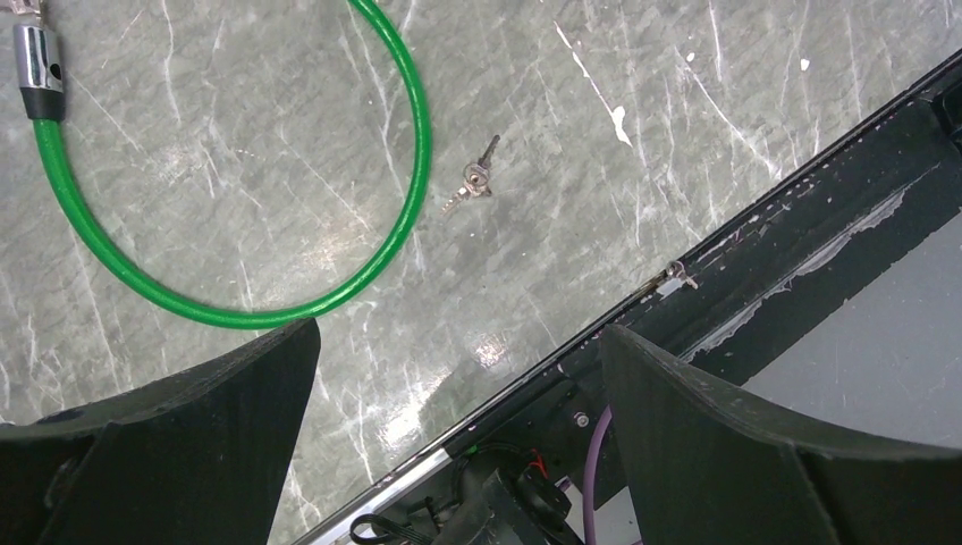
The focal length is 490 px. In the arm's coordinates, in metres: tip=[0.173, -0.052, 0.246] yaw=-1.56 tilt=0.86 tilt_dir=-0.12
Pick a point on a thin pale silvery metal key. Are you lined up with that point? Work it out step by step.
Thin pale silvery metal key: at (475, 187)
Going straight down, the gripper lands at: (428, 285)
Gap right in the image ≈ 0.036 m
Gap up in the image ≈ 0.077 m
Image right, in the arm's axes = (cos(yaw), sin(yaw)) = (cos(-1.56), sin(-1.56)) = (0.011, -1.000)
Image up, in the arm's axes = (-sin(yaw), cos(yaw)) = (1.000, 0.011)
Move = gap right * image right + gap up * image up = 0.036 * (0.011, -1.000) + 0.077 * (1.000, 0.011) = (0.077, -0.035) m
Goal = tip + move = (0.173, -0.052) + (0.077, -0.035) = (0.250, -0.087) m
Length of the move = sqrt(0.077^2 + (-0.035)^2) = 0.085 m
Lined up (within 0.02 m)? 0.085 >= 0.02, so no
